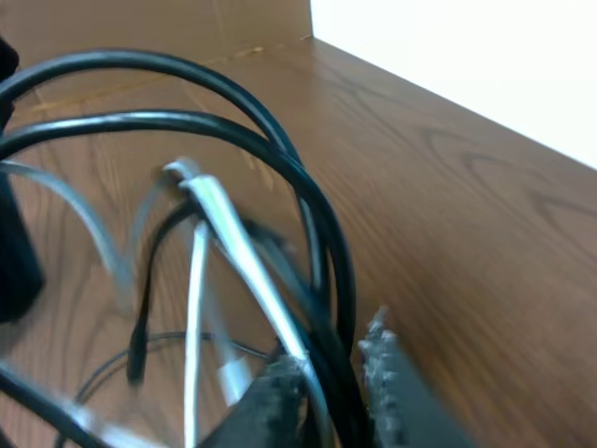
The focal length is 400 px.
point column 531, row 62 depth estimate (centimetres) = 49.9
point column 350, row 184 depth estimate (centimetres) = 51.5
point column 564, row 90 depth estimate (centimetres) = 47.3
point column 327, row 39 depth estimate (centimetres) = 93.3
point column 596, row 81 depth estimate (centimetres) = 43.5
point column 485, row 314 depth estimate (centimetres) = 34.7
